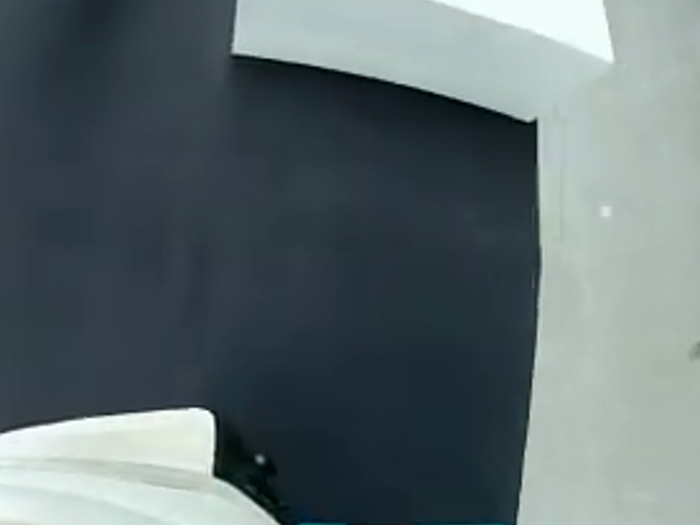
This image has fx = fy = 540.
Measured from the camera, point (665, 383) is 149 cm away.
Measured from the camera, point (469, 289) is 48 cm away.
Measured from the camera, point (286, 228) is 44 cm away.
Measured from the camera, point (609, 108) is 165 cm away.
